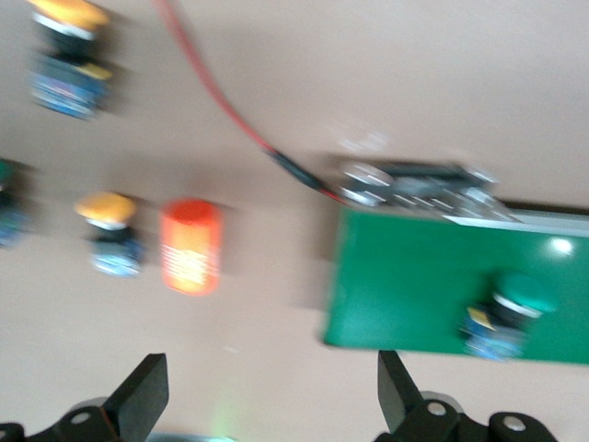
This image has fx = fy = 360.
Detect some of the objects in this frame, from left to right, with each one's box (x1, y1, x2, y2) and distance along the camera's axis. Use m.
- small bottle with green cap: [0, 160, 27, 248]; 0.336 m
- small bottle with orange cap: [29, 0, 112, 119]; 0.262 m
- small bottle with orange cap: [75, 192, 144, 276]; 0.340 m
- orange pill bottle: [161, 199, 222, 296]; 0.310 m
- green clipboard: [324, 207, 589, 364]; 0.303 m
- small bottle with green cap: [463, 271, 558, 360]; 0.310 m

